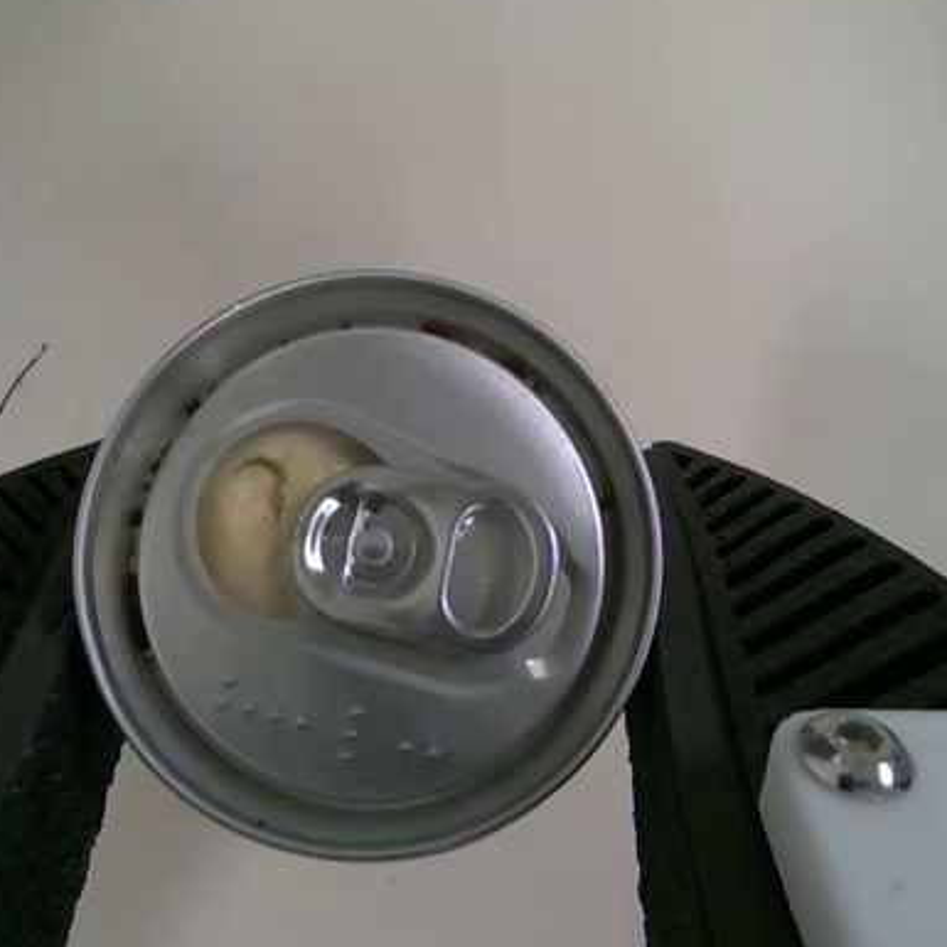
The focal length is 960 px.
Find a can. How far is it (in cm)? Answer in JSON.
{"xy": [370, 547], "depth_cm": 9.5}
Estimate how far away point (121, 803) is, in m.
0.218
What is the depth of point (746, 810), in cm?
7.4
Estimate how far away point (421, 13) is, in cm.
29.2
